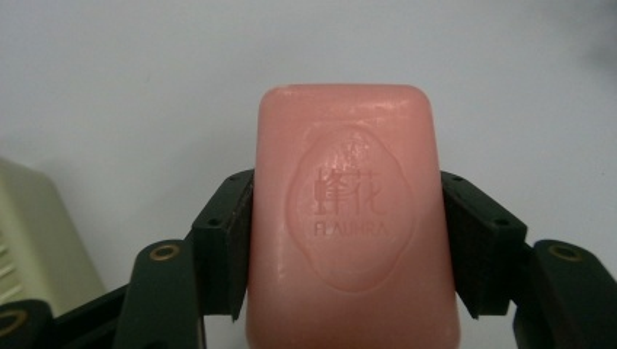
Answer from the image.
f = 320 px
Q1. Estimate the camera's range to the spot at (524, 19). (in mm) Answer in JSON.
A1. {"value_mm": 204}

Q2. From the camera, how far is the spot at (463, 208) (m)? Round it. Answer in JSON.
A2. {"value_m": 0.07}

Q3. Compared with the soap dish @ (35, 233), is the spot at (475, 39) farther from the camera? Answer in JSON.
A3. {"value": true}

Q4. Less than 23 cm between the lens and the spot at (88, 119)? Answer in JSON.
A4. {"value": true}

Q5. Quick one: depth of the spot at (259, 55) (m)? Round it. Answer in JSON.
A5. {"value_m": 0.19}

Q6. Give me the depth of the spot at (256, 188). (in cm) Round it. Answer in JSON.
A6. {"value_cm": 8}

